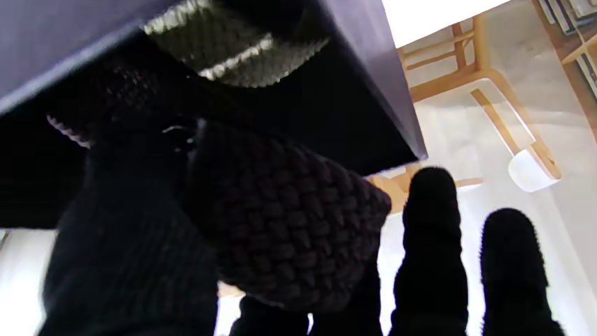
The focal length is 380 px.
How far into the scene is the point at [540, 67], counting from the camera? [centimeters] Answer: approximately 43.1 cm
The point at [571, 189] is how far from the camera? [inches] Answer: approximately 15.3 in
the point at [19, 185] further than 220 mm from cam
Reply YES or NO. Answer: NO
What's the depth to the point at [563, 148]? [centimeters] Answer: approximately 39.9 cm
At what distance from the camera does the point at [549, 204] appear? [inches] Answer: approximately 15.4 in
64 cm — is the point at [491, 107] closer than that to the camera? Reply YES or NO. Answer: YES
